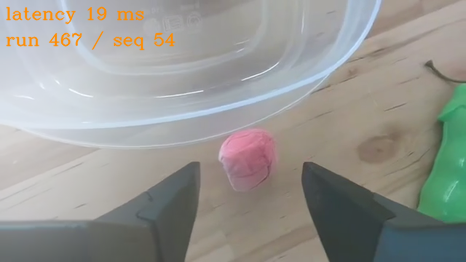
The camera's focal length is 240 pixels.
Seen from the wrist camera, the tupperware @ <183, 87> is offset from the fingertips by 36 millimeters to the left.
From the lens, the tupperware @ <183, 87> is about 118 millimeters away.
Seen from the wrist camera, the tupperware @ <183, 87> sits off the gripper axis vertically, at 37 millimeters up.
